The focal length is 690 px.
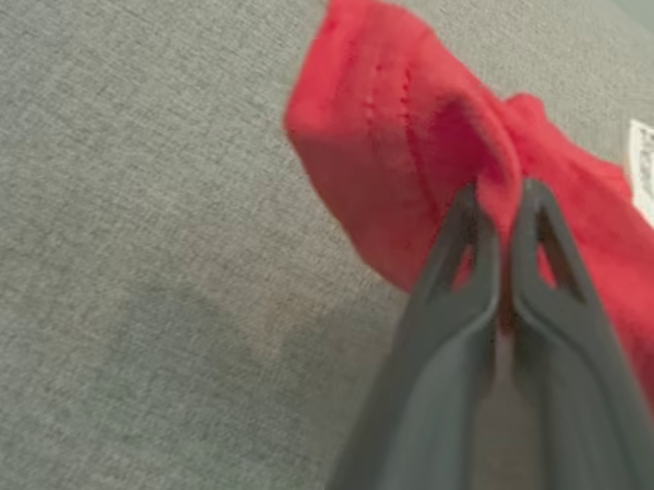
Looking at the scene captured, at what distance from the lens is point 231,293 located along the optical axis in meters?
0.176

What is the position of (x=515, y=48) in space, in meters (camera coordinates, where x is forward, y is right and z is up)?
(0.292, 0.083, 0.088)

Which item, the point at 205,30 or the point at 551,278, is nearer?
the point at 551,278

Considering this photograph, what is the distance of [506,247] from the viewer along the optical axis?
0.090 metres

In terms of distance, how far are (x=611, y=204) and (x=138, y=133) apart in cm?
12.5

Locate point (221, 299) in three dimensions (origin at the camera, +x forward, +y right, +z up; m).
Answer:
(0.174, -0.024, -0.012)

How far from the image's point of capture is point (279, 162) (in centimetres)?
19.9

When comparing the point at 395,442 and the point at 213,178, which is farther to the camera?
the point at 213,178

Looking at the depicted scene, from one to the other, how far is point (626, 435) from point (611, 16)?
0.378 metres

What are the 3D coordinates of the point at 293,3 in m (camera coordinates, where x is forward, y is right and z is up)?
(0.238, -0.012, 0.083)

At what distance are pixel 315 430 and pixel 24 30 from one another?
0.404 feet

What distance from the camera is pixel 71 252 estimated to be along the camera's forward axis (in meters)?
0.166

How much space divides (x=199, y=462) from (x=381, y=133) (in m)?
0.089

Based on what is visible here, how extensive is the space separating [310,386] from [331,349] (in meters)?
0.011

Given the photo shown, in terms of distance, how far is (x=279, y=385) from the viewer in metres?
0.170

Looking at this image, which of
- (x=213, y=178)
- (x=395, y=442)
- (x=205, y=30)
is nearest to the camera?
(x=395, y=442)

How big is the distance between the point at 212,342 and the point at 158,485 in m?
0.031

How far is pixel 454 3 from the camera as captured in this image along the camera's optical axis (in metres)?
0.289

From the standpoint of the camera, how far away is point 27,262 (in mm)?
162

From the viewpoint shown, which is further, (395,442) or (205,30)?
(205,30)

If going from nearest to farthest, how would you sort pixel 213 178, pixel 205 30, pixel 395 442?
pixel 395 442 < pixel 213 178 < pixel 205 30

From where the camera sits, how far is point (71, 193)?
0.565 ft

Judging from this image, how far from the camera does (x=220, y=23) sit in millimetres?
217
